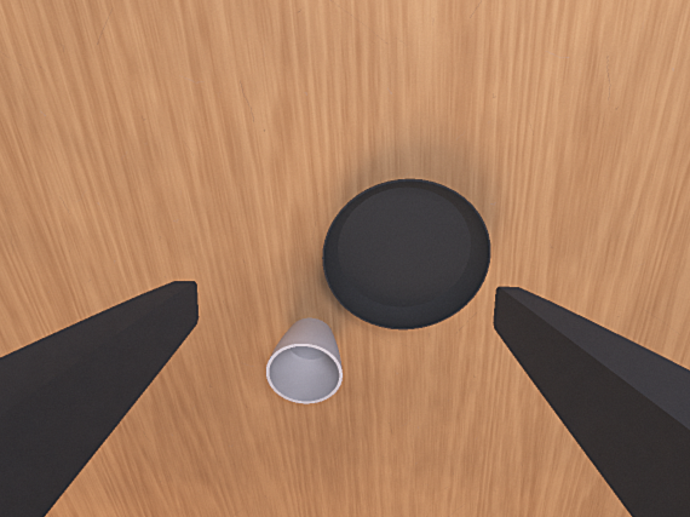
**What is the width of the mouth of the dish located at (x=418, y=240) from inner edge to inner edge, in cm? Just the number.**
10.4

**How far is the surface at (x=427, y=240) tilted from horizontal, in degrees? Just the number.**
0

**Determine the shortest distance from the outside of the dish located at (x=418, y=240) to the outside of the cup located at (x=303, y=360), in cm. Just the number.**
2.3

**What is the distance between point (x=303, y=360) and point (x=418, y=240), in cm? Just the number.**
12.6

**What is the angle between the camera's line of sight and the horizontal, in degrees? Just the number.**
63

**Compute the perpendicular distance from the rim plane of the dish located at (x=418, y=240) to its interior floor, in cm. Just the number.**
1.4

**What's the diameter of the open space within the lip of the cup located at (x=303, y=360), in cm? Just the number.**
4.6

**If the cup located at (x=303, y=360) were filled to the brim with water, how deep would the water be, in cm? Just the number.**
3.5

